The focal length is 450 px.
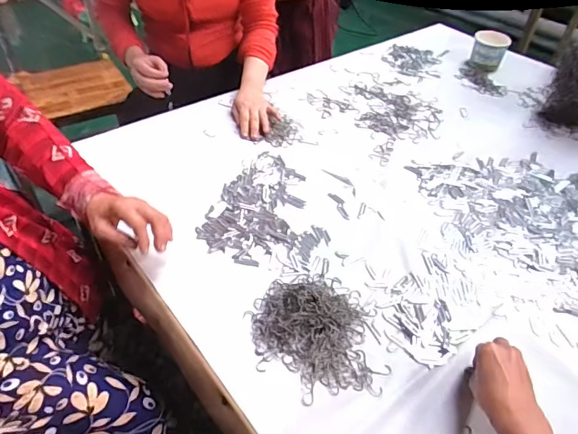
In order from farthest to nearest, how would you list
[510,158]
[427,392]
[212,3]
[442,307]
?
[212,3]
[510,158]
[442,307]
[427,392]

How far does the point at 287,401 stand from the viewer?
0.541 meters

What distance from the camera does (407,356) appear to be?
58.9 centimetres

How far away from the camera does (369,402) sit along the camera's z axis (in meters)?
0.542

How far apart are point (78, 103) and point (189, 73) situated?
420 millimetres

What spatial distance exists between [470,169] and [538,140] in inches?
8.44

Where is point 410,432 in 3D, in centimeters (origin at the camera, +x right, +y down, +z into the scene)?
(14.1, 24.9, 52.0)

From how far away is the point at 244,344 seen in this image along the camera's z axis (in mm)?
597

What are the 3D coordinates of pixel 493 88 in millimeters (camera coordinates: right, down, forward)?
(524, -329, 1151)

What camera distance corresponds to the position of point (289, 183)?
83.7 centimetres

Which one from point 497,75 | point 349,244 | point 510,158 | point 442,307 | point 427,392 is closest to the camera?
point 427,392

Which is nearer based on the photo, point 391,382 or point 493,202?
point 391,382

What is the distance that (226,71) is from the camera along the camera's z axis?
3.792 feet

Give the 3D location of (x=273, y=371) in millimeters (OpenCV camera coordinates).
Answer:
(-19, 196, 569)

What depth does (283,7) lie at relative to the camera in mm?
1505

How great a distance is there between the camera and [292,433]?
51.1cm

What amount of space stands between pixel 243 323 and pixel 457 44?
3.589 ft

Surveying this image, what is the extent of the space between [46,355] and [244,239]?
1.083 feet

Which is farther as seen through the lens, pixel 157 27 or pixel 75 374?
pixel 157 27

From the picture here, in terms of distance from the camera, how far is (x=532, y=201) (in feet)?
2.683

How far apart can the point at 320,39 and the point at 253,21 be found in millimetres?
435

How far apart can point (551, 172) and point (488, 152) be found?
0.124 meters

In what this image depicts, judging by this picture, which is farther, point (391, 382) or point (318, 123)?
point (318, 123)
